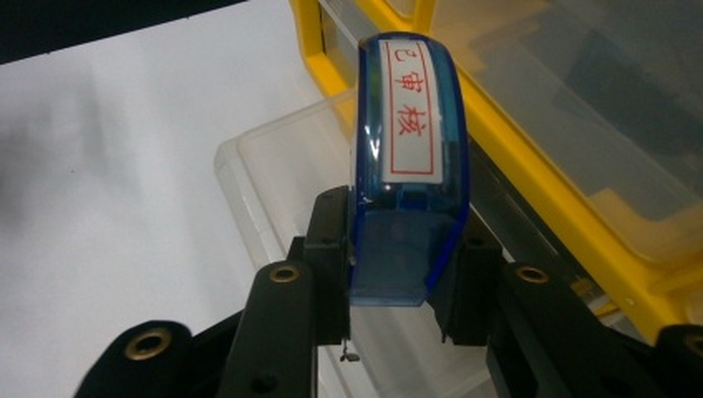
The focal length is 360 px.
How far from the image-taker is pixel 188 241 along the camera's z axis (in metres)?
0.235

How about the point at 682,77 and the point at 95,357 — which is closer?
the point at 682,77

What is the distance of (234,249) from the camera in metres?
0.232

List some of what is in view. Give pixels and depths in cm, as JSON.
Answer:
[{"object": "blue translucent stamp", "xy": [410, 166], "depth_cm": 7.0}]

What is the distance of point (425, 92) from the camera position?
2.96 inches

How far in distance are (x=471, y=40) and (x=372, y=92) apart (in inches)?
2.97

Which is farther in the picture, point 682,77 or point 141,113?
point 141,113

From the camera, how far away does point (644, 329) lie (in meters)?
0.100

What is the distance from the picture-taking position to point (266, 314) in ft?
0.201

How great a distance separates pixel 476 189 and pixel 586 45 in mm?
62

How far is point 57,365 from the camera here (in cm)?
19.8

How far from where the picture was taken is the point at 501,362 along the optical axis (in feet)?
0.235

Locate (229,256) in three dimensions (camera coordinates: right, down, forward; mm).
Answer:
(-77, 36, 230)

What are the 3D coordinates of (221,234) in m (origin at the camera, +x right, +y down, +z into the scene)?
(-0.085, 0.023, 0.237)

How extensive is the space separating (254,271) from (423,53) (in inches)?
7.13

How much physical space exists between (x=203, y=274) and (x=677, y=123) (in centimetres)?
22.8

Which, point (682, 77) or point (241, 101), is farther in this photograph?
point (241, 101)

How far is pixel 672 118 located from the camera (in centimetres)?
8.0
